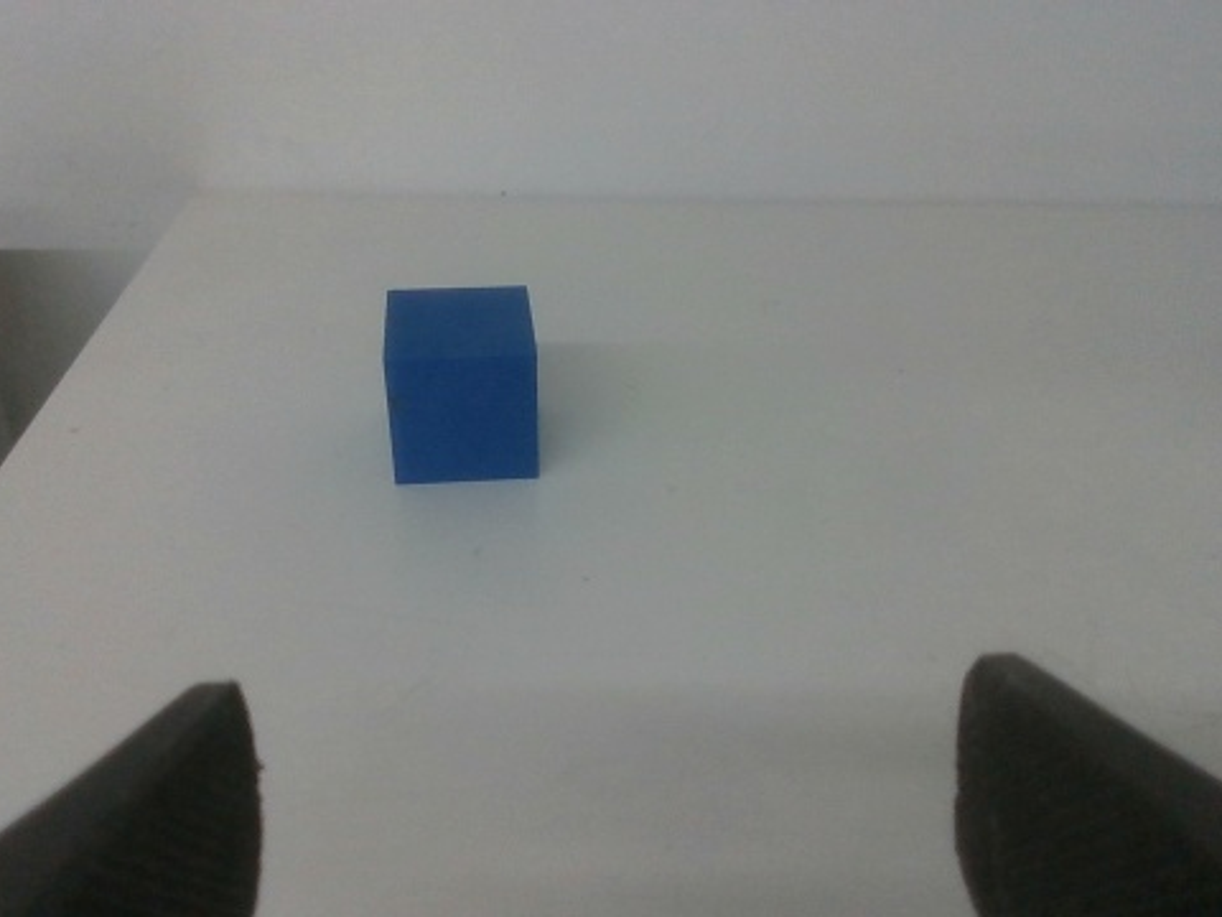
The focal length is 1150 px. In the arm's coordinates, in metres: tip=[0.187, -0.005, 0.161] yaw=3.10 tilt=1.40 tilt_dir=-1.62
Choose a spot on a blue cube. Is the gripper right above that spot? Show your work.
Blue cube: at (459, 383)
Going straight down, the gripper lands: below the picture
Offset right in the picture ≈ -0.041 m
Offset up in the picture ≈ 0.250 m
Picture right, in the arm's axes = (cos(yaw), sin(yaw)) = (cos(3.10), sin(3.10)) = (-0.999, 0.042)
Picture up, in the arm's axes = (-sin(yaw), cos(yaw)) = (-0.042, -0.999)
Move = offset right · picture right + offset up · picture up = -0.041 · (-0.999, 0.042) + 0.250 · (-0.042, -0.999) = (0.030, -0.251) m
Goal = tip + move = (0.187, -0.005) + (0.030, -0.251) = (0.217, -0.256) m
Distance to move = √(0.030² + (-0.251)²) = 0.253 m
Lined up (within 0.02 m)? 0.253 ≥ 0.02, so no
